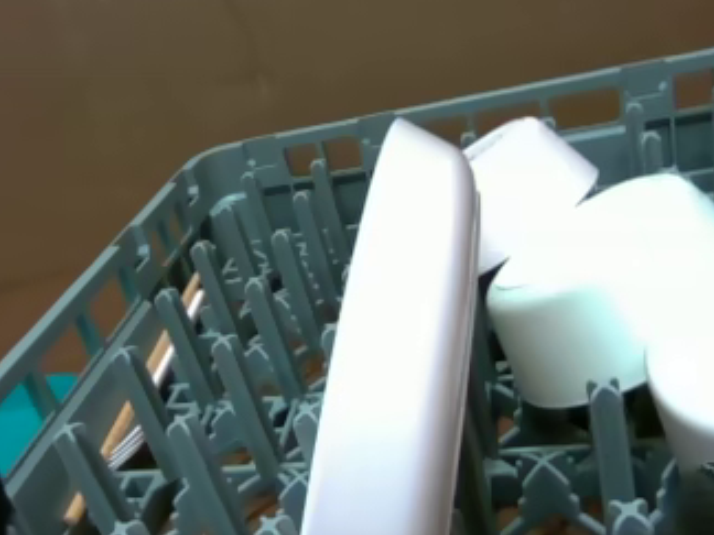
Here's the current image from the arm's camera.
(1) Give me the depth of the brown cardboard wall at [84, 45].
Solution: 22.8 inches.
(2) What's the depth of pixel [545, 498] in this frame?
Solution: 11.6 inches.
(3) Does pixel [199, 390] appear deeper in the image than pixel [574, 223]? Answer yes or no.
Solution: Yes.
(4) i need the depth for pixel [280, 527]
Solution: 8.7 inches.
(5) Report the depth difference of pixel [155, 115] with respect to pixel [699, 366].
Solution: 15.7 inches.
